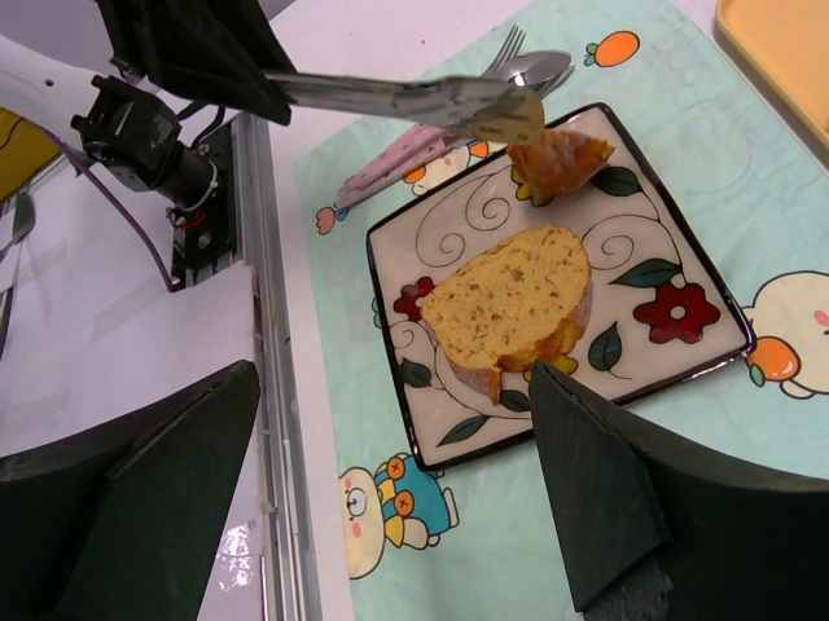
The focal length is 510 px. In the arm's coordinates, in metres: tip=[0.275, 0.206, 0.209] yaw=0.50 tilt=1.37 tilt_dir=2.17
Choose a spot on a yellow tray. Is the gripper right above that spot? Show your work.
Yellow tray: at (781, 35)
Where the gripper would land: (552, 472)
Offset right in the image ≈ 0.185 m
Offset up in the image ≈ 0.262 m
Image right, in the arm's axes = (cos(yaw), sin(yaw)) = (cos(0.50), sin(0.50)) = (0.878, 0.479)
Image up, in the arm's axes = (-sin(yaw), cos(yaw)) = (-0.479, 0.878)
Move = offset right × image right + offset up × image up = 0.185 × (0.878, 0.479) + 0.262 × (-0.479, 0.878) = (0.037, 0.319) m
Target = tip + move = (0.275, 0.206) + (0.037, 0.319) = (0.312, 0.525) m
Distance to move = √(0.037² + 0.319²) = 0.321 m
Lined up (within 0.02 m)? 0.321 ≥ 0.02, so no
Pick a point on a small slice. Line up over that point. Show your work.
Small slice: at (513, 309)
Where the gripper would land: (552, 472)
Offset right in the image ≈ -0.005 m
Offset up in the image ≈ 0.095 m
Image right, in the arm's axes = (cos(yaw), sin(yaw)) = (cos(0.50), sin(0.50)) = (0.878, 0.479)
Image up, in the arm's axes = (-sin(yaw), cos(yaw)) = (-0.479, 0.878)
Move = offset right × image right + offset up × image up = -0.005 × (0.878, 0.479) + 0.095 × (-0.479, 0.878) = (-0.050, 0.081) m
Target = tip + move = (0.275, 0.206) + (-0.050, 0.081) = (0.225, 0.287) m
Distance to move = √((-0.050)² + 0.081²) = 0.095 m
Lined up to begin with (within 0.02 m)? 0.095 ≥ 0.02, so no
